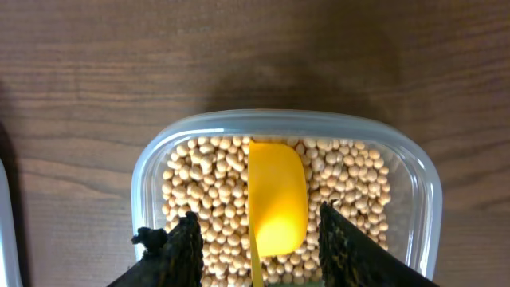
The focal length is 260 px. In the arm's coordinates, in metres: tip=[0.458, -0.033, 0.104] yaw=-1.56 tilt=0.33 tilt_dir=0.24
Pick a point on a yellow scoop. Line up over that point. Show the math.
Yellow scoop: pixel (276, 183)
Spot straight below the gripper: (257, 207)
Offset right in the picture ≈ 0.009 m
Offset up in the picture ≈ 0.010 m
Picture right, in the arm's axes = (cos(yaw), sin(yaw)) = (cos(-1.56), sin(-1.56)) = (0.011, -1.000)
Picture up, in the arm's axes = (-sin(yaw), cos(yaw)) = (1.000, 0.011)
Move = offset right × picture right + offset up × picture up = 0.009 × (0.011, -1.000) + 0.010 × (1.000, 0.011) = (0.010, -0.009) m
Goal = tip + move = (0.458, -0.033) + (0.010, -0.009) = (0.468, -0.042) m
Distance to move = √(0.010² + (-0.009)²) = 0.013 m
Lined up before the move (within 0.02 m)? 0.013 < 0.02, so yes
